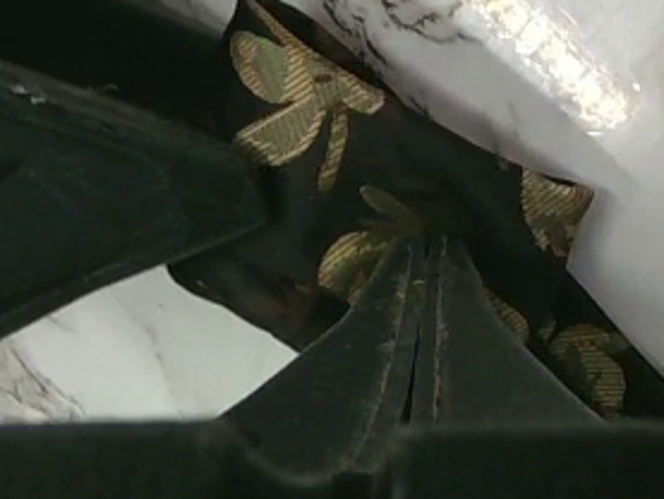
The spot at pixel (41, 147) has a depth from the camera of 13 centimeters.
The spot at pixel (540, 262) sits 15 centimeters from the camera.
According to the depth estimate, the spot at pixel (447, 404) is 9 centimeters from the camera.
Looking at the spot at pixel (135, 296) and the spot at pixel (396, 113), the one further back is the spot at pixel (135, 296).
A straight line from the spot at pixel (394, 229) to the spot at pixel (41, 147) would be 5 centimeters long.
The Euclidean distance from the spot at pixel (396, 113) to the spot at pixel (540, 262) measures 3 centimeters.
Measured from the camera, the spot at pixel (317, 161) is 15 centimeters away.
